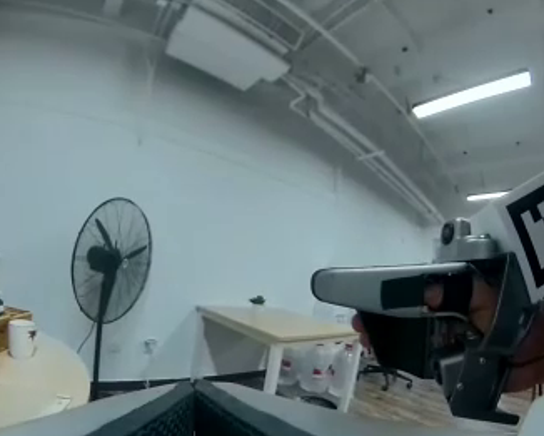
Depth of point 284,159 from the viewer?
Somewhere near 115.4 in.
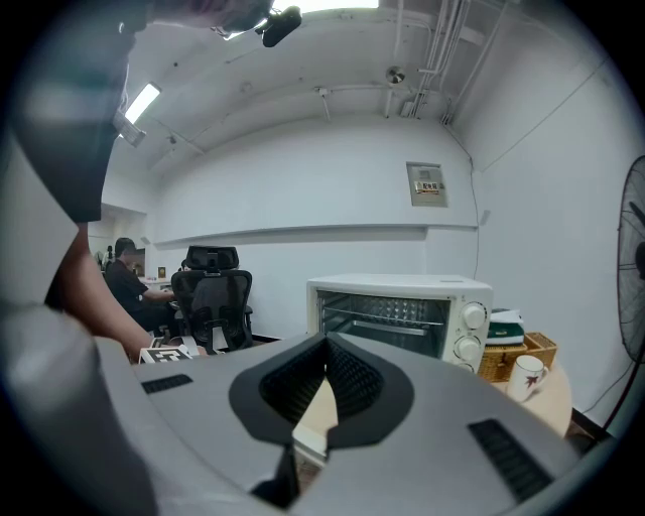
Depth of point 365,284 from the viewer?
Somewhere near 12.9 in.
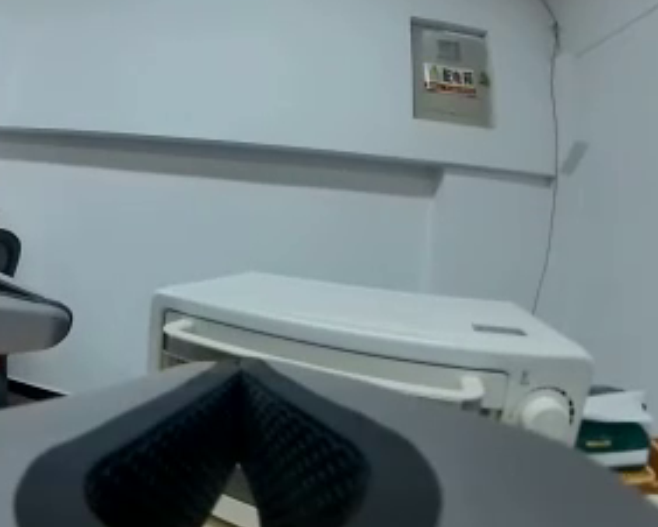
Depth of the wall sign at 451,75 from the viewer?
Somewhere near 66.5 in.
